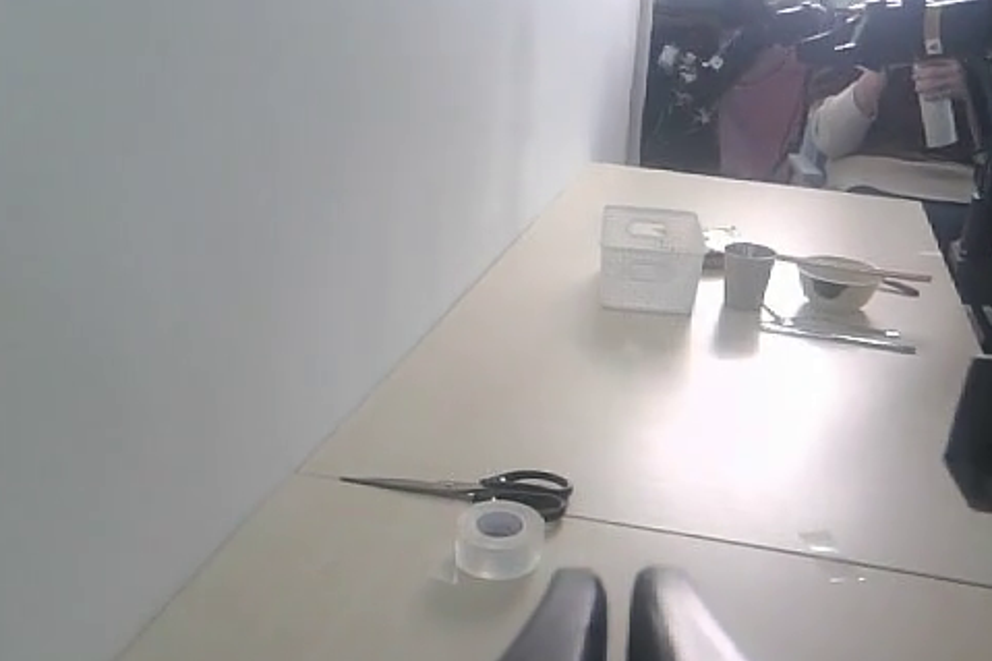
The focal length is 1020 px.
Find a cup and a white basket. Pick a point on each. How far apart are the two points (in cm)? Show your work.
Cup: at (746, 274), depth ≈ 129.0 cm
White basket: at (651, 260), depth ≈ 125.1 cm
Difference across the image ≈ 12.2 cm
Depth difference = 129.0 − 125.1 = 3.9 cm
Distance = √(difference across the image² + depth difference²) = √(12.2² + 3.9²) = 12.8 cm
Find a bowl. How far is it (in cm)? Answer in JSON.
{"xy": [839, 278], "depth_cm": 130.6}
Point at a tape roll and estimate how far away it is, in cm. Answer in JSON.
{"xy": [500, 537], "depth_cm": 77.8}
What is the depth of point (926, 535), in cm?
86.3
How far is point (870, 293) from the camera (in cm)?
130.6
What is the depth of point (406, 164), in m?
0.980
